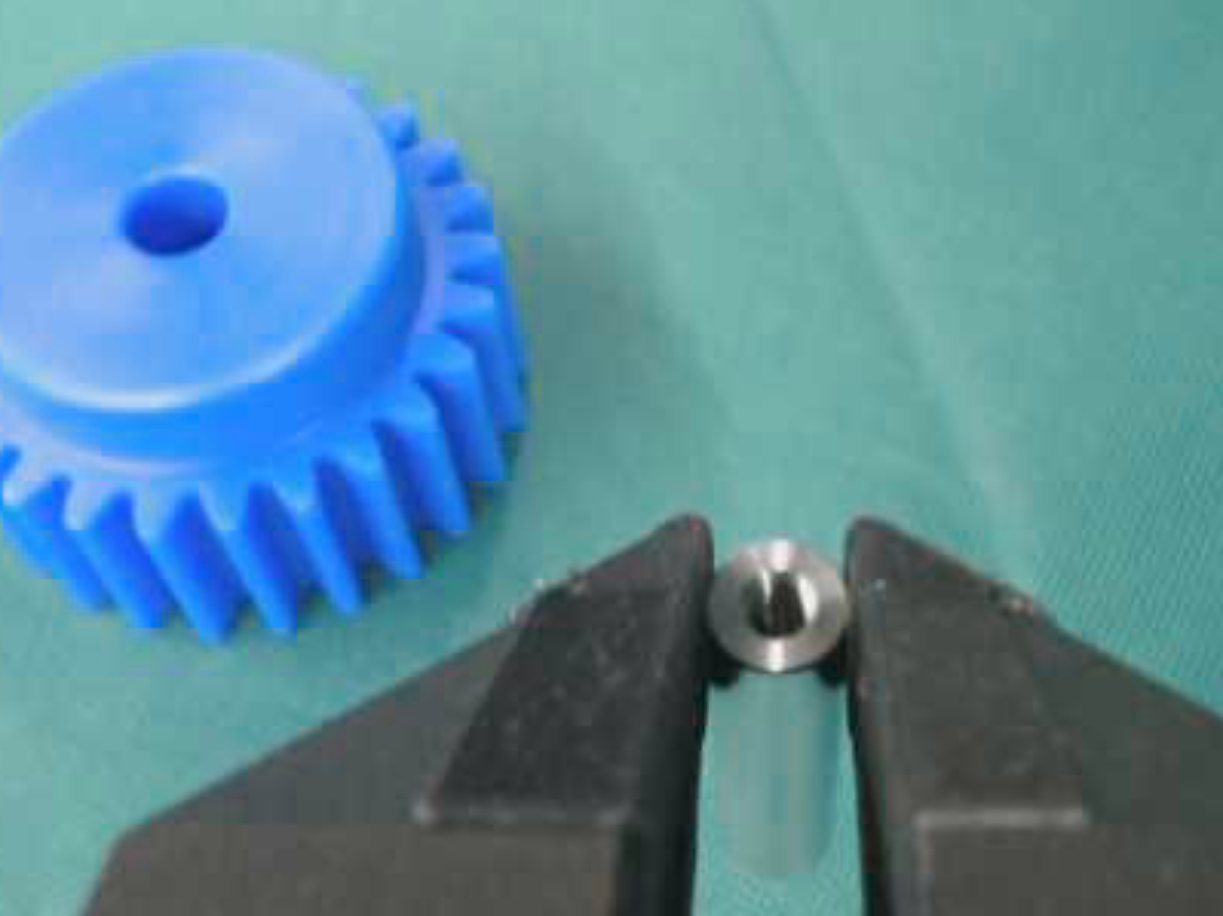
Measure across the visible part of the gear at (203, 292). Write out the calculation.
Actual size ≈ 8.0 cm
Opposite edges: (147, 58), (284, 630)
Size in pixels = √((284 - 147)² + (630 - 58)²) = 588 px
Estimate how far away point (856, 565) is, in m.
0.141
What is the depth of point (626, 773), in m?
0.104
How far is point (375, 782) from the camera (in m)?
0.100
